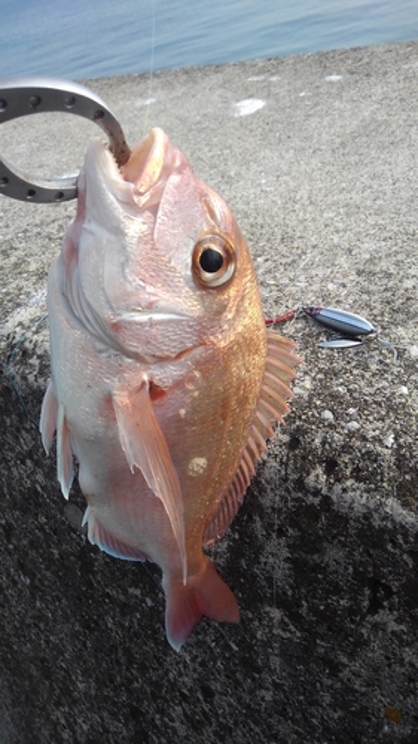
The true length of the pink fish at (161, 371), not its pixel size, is 9.7 inches.
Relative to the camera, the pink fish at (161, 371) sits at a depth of 18.3 inches.
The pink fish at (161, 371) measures 4.6 inches across.
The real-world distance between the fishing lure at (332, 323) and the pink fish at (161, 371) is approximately 5.4 inches.
